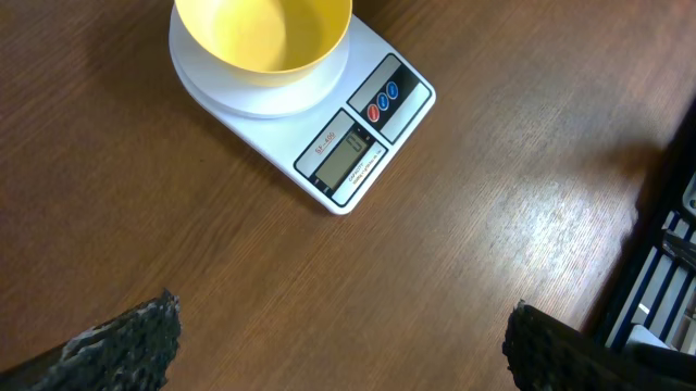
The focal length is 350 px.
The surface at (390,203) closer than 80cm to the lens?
yes
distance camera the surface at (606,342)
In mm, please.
Maybe 325mm.
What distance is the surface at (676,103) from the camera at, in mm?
Depth: 410mm.
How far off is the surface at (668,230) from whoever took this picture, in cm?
It's 35.4cm away.
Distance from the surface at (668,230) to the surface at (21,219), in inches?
The distance is about 22.8in.
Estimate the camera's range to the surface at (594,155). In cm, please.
37.5cm, roughly.
